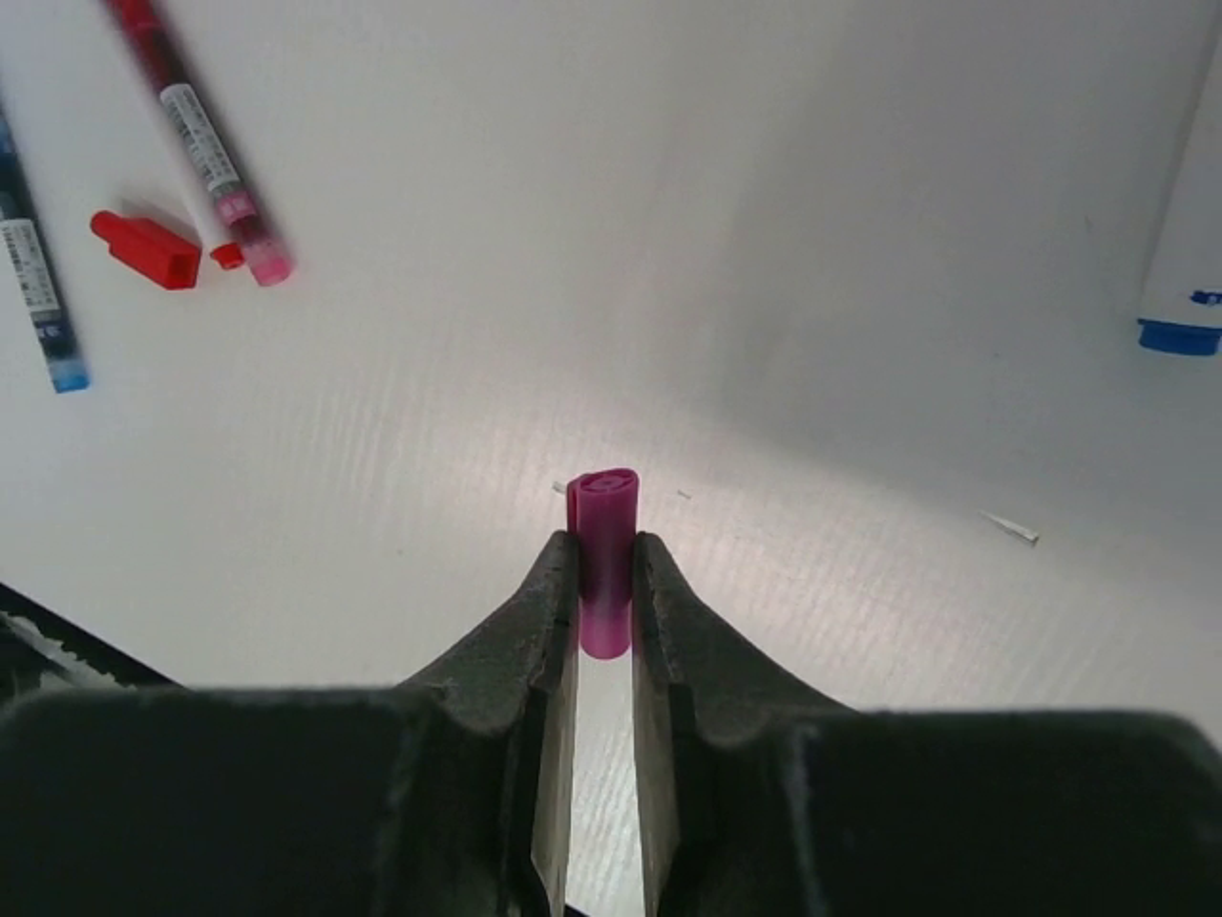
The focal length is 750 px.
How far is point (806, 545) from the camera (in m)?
0.189
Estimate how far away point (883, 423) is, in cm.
17.5
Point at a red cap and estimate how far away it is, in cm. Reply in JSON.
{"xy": [146, 247], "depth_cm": 22.2}
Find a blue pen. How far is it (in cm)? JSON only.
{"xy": [31, 262], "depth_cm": 24.5}
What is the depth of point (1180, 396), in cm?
15.3
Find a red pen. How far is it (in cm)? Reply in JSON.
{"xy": [146, 37], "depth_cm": 20.7}
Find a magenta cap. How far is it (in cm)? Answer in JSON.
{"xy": [600, 497], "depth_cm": 13.3}
